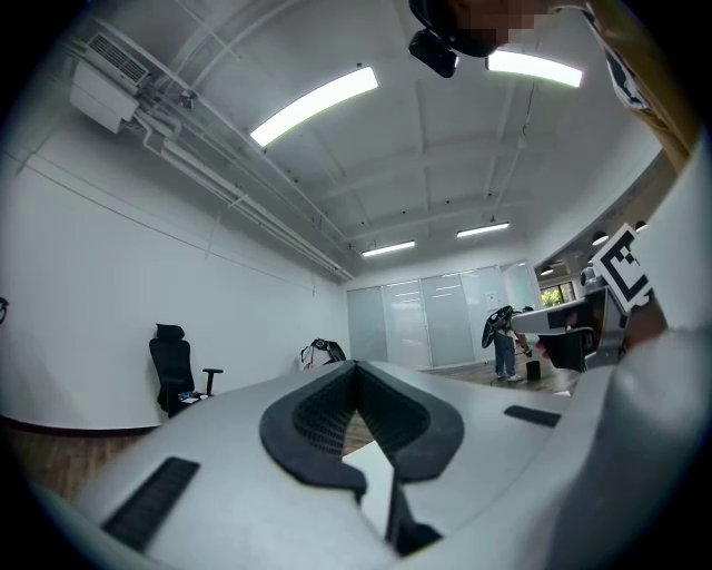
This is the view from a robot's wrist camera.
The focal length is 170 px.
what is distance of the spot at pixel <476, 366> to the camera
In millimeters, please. 3272 mm
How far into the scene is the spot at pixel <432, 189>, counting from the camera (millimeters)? 3137 mm
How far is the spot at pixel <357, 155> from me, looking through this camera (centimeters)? 240.0 cm
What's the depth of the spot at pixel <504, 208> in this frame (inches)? 129.0 in
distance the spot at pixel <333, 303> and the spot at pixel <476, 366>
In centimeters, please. 406.1 cm
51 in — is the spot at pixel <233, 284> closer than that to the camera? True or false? false
